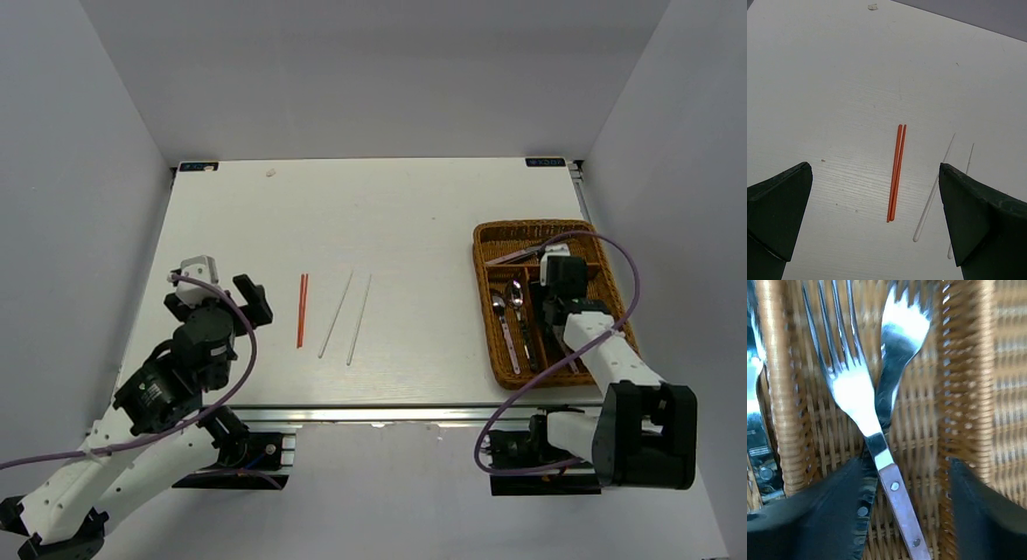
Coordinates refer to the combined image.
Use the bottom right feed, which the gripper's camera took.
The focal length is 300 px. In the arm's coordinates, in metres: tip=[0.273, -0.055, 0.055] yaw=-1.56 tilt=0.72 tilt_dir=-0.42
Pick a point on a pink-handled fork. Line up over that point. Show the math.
Pink-handled fork: pixel (853, 382)
Where the gripper would land: (892, 450)
Error right in the picture ≈ -0.021 m
Error up in the picture ≈ 0.038 m
Picture right, in the arm's axes = (cos(yaw), sin(yaw)) = (cos(-1.56), sin(-1.56)) = (0.011, -1.000)
Picture up, in the arm's axes = (-sin(yaw), cos(yaw)) = (1.000, 0.011)
Move = error right × picture right + error up × picture up = -0.021 × (0.011, -1.000) + 0.038 × (1.000, 0.011) = (0.038, 0.021) m
New position = tip + move = (0.273, -0.055) + (0.038, 0.021) = (0.311, -0.034) m
Distance to move = √(0.038² + 0.021²) = 0.043 m
Lined up already (within 0.02 m)? 0.043 ≥ 0.02, so no
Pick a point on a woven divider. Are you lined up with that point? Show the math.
Woven divider: pixel (959, 359)
Where the gripper would land: (892, 450)
Error right in the picture ≈ 0.033 m
Error up in the picture ≈ 0.051 m
Picture right, in the arm's axes = (cos(yaw), sin(yaw)) = (cos(-1.56), sin(-1.56)) = (0.011, -1.000)
Picture up, in the arm's axes = (-sin(yaw), cos(yaw)) = (1.000, 0.011)
Move = error right × picture right + error up × picture up = 0.033 × (0.011, -1.000) + 0.051 × (1.000, 0.011) = (0.051, -0.032) m
New position = tip + move = (0.273, -0.055) + (0.051, -0.032) = (0.324, -0.087) m
Distance to move = √(0.051² + (-0.032)²) = 0.060 m
Lined up (within 0.02 m)? 0.060 ≥ 0.02, so no
